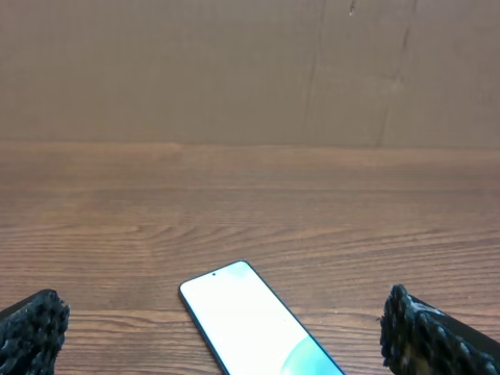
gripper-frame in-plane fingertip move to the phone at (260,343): right by 3 centimeters, down by 15 centimeters
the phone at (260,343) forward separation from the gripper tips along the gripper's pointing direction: 11 centimeters
